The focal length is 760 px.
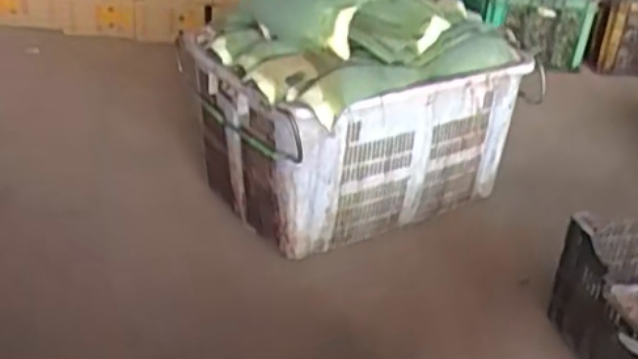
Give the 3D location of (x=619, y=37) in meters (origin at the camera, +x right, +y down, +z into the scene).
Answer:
(1.096, -0.520, 2.731)

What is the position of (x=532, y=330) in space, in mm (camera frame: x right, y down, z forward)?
(405, 287, 1407)

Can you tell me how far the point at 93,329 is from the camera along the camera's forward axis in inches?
60.67

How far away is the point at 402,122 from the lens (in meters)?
1.506

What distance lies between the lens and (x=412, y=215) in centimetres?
170.1

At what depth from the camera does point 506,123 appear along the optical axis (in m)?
1.768

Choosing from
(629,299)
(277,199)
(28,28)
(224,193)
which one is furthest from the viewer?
(28,28)

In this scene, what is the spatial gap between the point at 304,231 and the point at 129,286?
0.397m

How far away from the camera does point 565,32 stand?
2.729 m

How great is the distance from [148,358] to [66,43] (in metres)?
1.448

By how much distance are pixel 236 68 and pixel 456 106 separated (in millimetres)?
455

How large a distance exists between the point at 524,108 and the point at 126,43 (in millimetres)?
1314

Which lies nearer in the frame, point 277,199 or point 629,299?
point 629,299

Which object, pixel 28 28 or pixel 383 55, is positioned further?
pixel 28 28

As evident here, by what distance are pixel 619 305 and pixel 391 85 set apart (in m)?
0.571

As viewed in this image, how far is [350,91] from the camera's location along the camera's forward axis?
1.381 meters

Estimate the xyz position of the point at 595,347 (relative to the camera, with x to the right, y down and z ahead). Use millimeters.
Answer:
(465, 283, 1243)

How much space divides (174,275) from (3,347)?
0.350 meters

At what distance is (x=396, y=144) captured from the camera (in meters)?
1.532

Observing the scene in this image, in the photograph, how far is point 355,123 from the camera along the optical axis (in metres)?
1.438

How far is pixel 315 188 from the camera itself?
148.2 cm

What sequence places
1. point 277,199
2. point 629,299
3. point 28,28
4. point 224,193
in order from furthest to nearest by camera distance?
1. point 28,28
2. point 224,193
3. point 277,199
4. point 629,299

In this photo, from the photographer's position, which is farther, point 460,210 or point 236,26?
point 460,210
